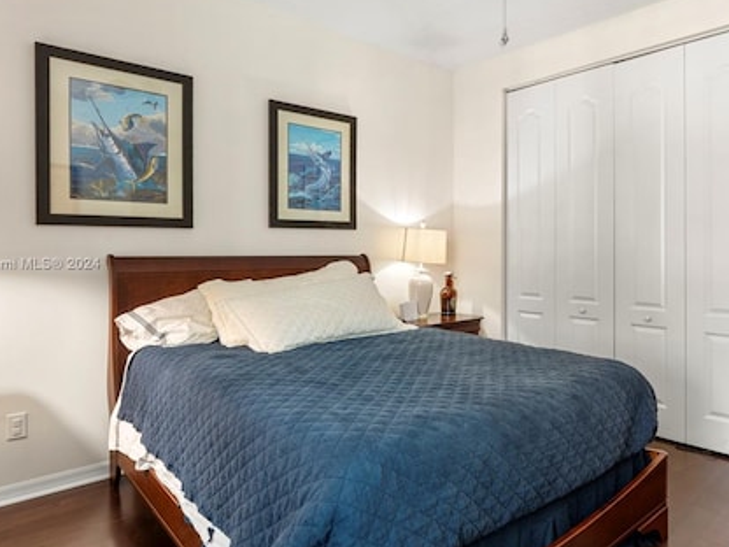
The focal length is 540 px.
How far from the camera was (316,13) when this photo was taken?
3.37m

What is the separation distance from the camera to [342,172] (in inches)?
145

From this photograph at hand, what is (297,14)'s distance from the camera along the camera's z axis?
341 centimetres

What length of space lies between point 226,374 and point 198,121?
1732 mm

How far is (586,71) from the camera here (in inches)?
132

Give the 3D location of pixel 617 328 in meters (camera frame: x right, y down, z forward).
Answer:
(1.61, 0.35, 3.22)

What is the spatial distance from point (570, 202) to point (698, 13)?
1.30 metres

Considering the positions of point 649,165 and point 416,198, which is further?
point 416,198

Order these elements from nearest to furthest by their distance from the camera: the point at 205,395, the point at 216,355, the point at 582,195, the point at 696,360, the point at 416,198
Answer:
the point at 205,395
the point at 216,355
the point at 696,360
the point at 582,195
the point at 416,198

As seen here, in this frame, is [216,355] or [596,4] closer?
[216,355]

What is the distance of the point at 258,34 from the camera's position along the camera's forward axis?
10.8ft

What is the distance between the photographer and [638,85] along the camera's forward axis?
3058 mm

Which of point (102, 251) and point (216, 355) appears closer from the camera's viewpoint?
point (216, 355)

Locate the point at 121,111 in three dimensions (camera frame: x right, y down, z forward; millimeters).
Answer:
(-1198, -818, 2874)

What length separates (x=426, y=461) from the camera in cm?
128

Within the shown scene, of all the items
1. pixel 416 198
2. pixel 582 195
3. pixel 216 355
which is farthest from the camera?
pixel 416 198

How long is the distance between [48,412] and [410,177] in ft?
8.62

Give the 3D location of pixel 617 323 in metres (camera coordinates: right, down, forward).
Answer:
(1.61, 0.32, 3.22)

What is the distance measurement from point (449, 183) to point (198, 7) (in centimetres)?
214

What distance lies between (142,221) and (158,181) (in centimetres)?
23

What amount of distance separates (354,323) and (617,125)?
2064mm

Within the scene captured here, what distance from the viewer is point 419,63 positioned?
409cm

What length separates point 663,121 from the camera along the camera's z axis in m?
2.94
